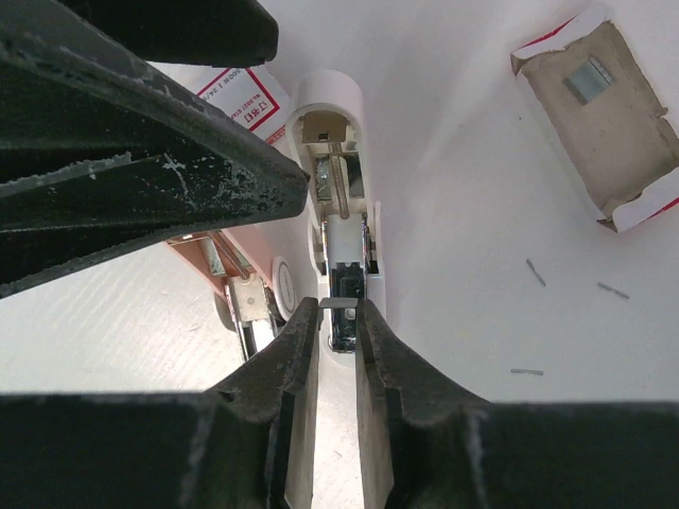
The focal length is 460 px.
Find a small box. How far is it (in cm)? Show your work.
Pixel: (585, 84)
Edge pixels: (553, 31), (659, 212)
Size in the image = √((659 − 553)² + (212 − 31)²) = 210 px
True size ≈ 7.9 cm
Depth = focal length × true size ÷ size in the image = 460 × 7.9 ÷ 210 = 17.3 cm
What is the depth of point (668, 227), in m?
0.176
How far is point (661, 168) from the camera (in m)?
0.174
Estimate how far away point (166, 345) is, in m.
0.201
